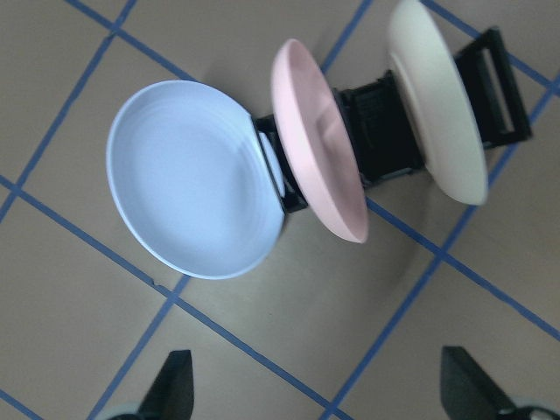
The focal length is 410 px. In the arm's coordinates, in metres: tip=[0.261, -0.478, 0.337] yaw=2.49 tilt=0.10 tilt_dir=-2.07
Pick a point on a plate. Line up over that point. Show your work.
Plate: pixel (195, 197)
Where the gripper would land: (298, 252)
Offset right in the image ~ -0.115 m
Offset up in the image ~ 0.070 m
Image right, in the arm's axes = (cos(yaw), sin(yaw)) = (cos(2.49), sin(2.49)) = (-0.795, 0.606)
Image up, in the arm's axes = (-sin(yaw), cos(yaw)) = (-0.606, -0.795)
Move = offset right * image right + offset up * image up = -0.115 * (-0.795, 0.606) + 0.070 * (-0.606, -0.795) = (0.049, -0.125) m
Goal = tip + move = (0.261, -0.478) + (0.049, -0.125) = (0.310, -0.603) m
Length of the move = sqrt(0.049**2 + (-0.125)**2) = 0.134 m
Already lined up (within 0.02 m)? 0.134 >= 0.02, so no
